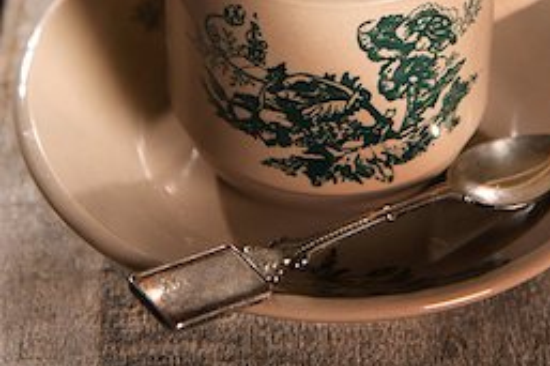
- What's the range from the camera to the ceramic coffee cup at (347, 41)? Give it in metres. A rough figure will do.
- 0.48 m.
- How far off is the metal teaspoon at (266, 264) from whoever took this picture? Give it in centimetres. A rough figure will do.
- 48 cm.
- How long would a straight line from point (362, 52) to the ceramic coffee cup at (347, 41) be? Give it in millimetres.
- 5 mm.
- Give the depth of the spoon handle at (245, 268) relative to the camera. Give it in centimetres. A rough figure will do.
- 47 cm.
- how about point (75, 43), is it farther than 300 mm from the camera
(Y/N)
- Y.
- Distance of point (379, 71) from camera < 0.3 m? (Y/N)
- N.
